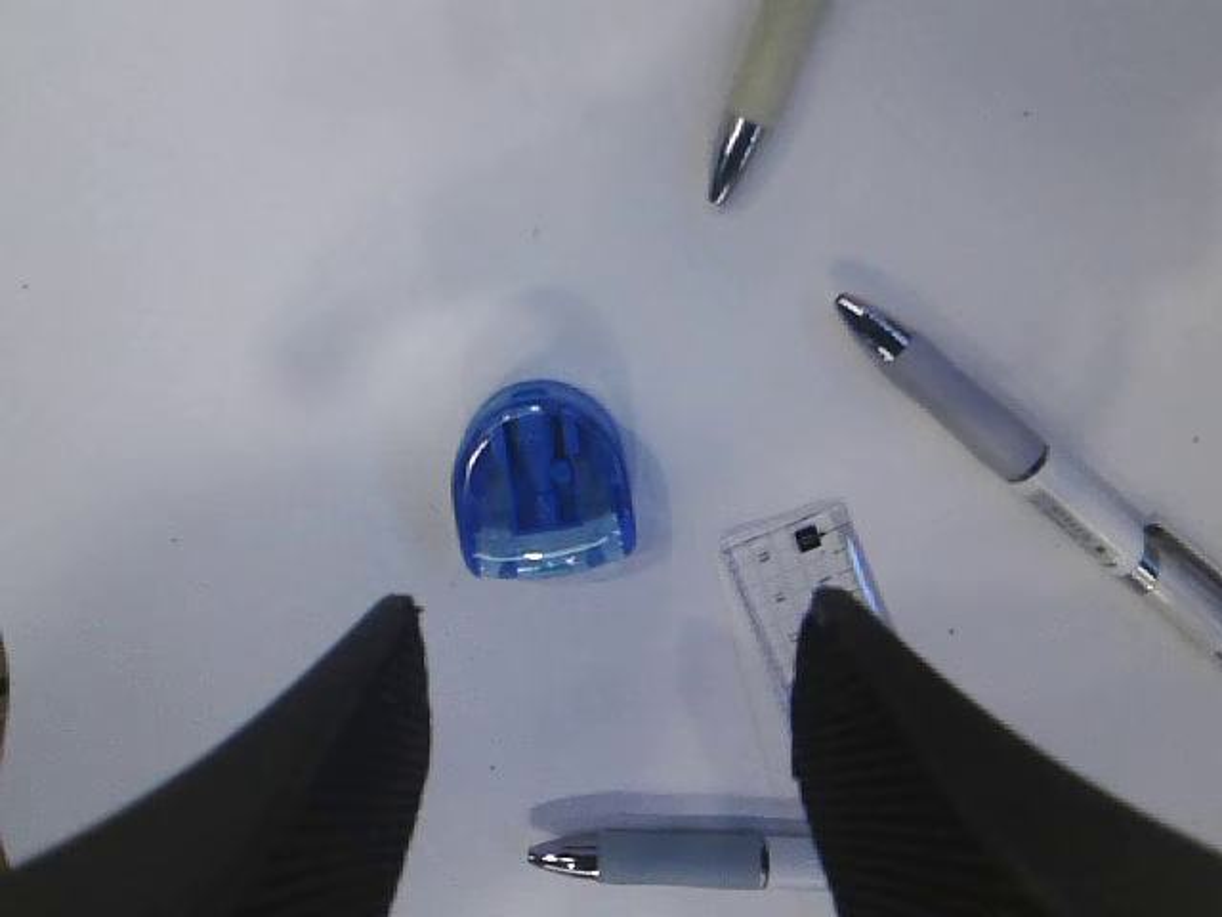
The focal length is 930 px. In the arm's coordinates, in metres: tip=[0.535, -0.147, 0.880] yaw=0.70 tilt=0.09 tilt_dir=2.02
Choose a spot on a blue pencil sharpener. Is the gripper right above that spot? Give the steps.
Blue pencil sharpener: at (541, 472)
Going straight down, the gripper lands at: (591, 439)
Gap right in the image ≈ -0.011 m
Gap up in the image ≈ -0.007 m
Image right, in the arm's axes = (cos(yaw), sin(yaw)) = (cos(0.70), sin(0.70)) = (0.765, 0.644)
Image up, in the arm's axes = (-sin(yaw), cos(yaw)) = (-0.644, 0.765)
Move = gap right · image right + gap up · image up = -0.011 · (0.765, 0.644) + (-0.007) · (-0.644, 0.765) = (-0.004, -0.012) m
Target = tip + move = (0.535, -0.147) + (-0.004, -0.012) = (0.531, -0.159) m
Distance to move = √((-0.004)² + (-0.012)²) = 0.013 m
Lined up (within 0.02 m)? 0.013 < 0.02, so yes
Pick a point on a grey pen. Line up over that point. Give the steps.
Grey pen: at (1135, 549)
Going straight down, the gripper lands at: (591, 439)
Gap right in the image ≈ 0.118 m
Gap up in the image ≈ -0.030 m
Image right, in the arm's axes = (cos(yaw), sin(yaw)) = (cos(0.70), sin(0.70)) = (0.765, 0.644)
Image up, in the arm's axes = (-sin(yaw), cos(yaw)) = (-0.644, 0.765)
Move = gap right · image right + gap up · image up = 0.118 · (0.765, 0.644) + (-0.030) · (-0.644, 0.765) = (0.110, 0.053) m
Target = tip + move = (0.535, -0.147) + (0.110, 0.053) = (0.645, -0.094) m
Distance to move = √(0.110² + 0.053²) = 0.122 m
Lined up before moving (within 0.02 m)? 0.122 ≥ 0.02, so no
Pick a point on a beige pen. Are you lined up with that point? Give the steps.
Beige pen: at (783, 33)
Going straight down, the gripper lands at: (591, 439)
Gap right in the image ≈ 0.037 m
Gap up in the image ≈ 0.075 m
Image right, in the arm's axes = (cos(yaw), sin(yaw)) = (cos(0.70), sin(0.70)) = (0.765, 0.644)
Image up, in the arm's axes = (-sin(yaw), cos(yaw)) = (-0.644, 0.765)
Move = gap right · image right + gap up · image up = 0.037 · (0.765, 0.644) + 0.075 · (-0.644, 0.765) = (-0.020, 0.081) m
Target = tip + move = (0.535, -0.147) + (-0.020, 0.081) = (0.515, -0.066) m
Distance to move = √((-0.020)² + 0.081²) = 0.083 m
Lined up (within 0.02 m)? 0.083 ≥ 0.02, so no
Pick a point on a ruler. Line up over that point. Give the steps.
Ruler: at (778, 558)
Going straight down, the gripper lands at: (591, 439)
Gap right in the image ≈ 0.042 m
Gap up in the image ≈ -0.034 m
Image right, in the arm's axes = (cos(yaw), sin(yaw)) = (cos(0.70), sin(0.70)) = (0.765, 0.644)
Image up, in the arm's axes = (-sin(yaw), cos(yaw)) = (-0.644, 0.765)
Move = gap right · image right + gap up · image up = 0.042 · (0.765, 0.644) + (-0.034) · (-0.644, 0.765) = (0.054, 0.001) m
Target = tip + move = (0.535, -0.147) + (0.054, 0.001) = (0.589, -0.146) m
Distance to move = √(0.054² + 0.001²) = 0.054 m
Lined up before moving (within 0.02 m)? 0.054 ≥ 0.02, so no
